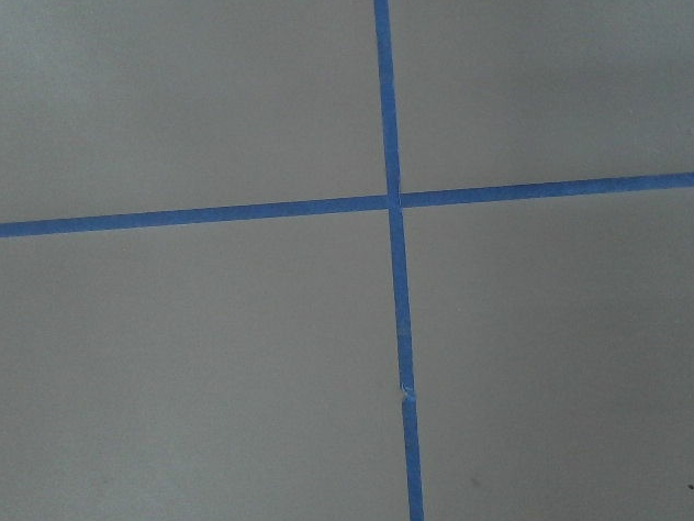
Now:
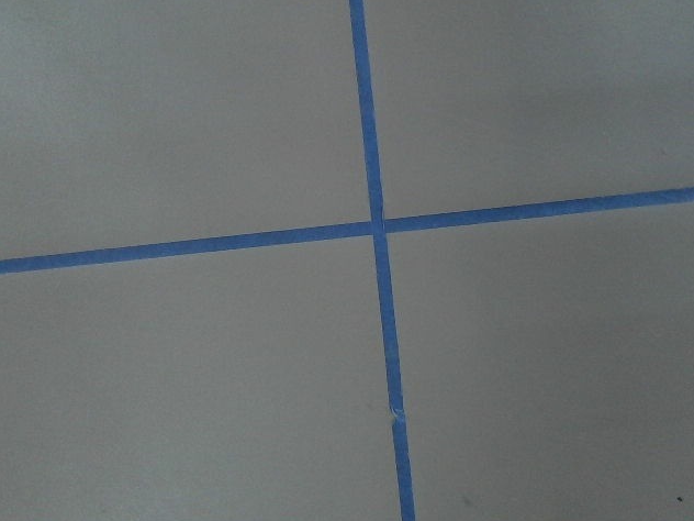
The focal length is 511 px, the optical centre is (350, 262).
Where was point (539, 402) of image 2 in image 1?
[552, 385]
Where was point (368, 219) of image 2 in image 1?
[384, 192]
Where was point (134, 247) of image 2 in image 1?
[142, 214]
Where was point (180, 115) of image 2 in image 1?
[193, 79]
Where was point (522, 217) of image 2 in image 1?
[542, 195]
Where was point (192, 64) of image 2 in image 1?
[207, 26]
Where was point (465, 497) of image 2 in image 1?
[473, 478]
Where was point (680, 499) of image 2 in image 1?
[691, 487]
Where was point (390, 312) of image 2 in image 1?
[403, 289]
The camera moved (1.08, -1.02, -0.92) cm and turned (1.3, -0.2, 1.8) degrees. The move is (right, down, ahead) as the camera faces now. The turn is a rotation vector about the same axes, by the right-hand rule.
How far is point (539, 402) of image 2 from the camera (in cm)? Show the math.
Same point in image 1: (552, 385)
Lens distortion: small
Without the rotation = (552, 385) rotated by (-1.3, 0.2, -1.8) degrees = (559, 391)
Disparity in x = 559 - 539 = 20 px
Pixels from centre = 559 - 350 = 209 px
Depth = (focal length * move right - pixels from centre * move ahead) / disparity = (511 * 1.08 - 209 * (-0.92)) / 20 = (551.88 - (-192.28)) / 20 = 744.16 / 20 = 37.2 cm
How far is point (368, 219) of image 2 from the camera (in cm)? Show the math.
Same point in image 1: (384, 192)
Lens distortion: small
Without the rotation = (384, 192) rotated by (-1.3, 0.2, -1.8) degrees = (384, 203)
Disparity in x = 384 - 368 = 16 px
Pixels from centre = 384 - 350 = 34 px
Depth = (focal length * move right - pixels from centre * move ahead) / disparity = (511 * 1.08 - 34 * (-0.92)) / 16 = (551.88 - (-31.28)) / 16 = 583.16 / 16 = 36.4 cm
